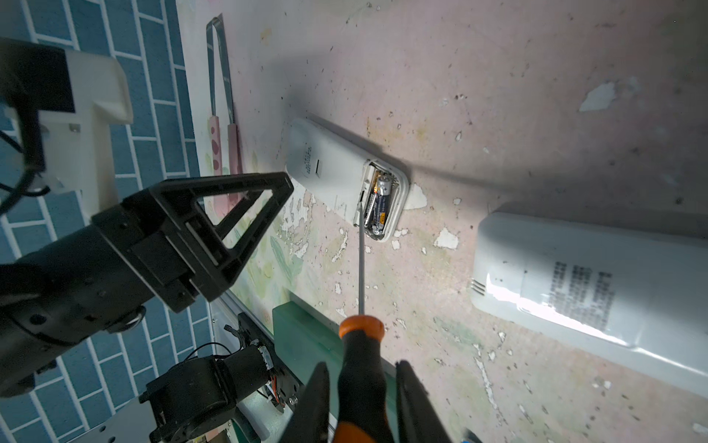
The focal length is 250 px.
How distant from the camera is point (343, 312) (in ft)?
0.847

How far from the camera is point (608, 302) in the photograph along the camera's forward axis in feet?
0.343

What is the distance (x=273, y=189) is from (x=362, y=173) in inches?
2.60

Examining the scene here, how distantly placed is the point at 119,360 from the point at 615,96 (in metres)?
0.805

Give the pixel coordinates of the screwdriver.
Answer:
[360,344]

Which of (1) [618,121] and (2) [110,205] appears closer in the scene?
(1) [618,121]

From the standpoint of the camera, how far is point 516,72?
124 mm

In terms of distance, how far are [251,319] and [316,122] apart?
14.18 inches

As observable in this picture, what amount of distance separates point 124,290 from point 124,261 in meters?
0.016

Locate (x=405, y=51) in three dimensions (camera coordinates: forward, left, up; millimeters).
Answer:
(161, -29, 109)

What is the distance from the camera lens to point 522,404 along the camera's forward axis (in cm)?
15.3

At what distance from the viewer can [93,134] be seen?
0.135 m

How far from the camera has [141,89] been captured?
449 mm

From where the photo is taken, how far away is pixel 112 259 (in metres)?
0.132

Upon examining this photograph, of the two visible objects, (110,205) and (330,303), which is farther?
(330,303)

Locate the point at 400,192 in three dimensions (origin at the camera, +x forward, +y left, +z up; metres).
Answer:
(0.176, -0.029, 0.026)

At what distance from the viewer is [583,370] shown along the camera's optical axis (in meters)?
0.129

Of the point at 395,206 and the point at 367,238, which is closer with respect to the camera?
the point at 395,206
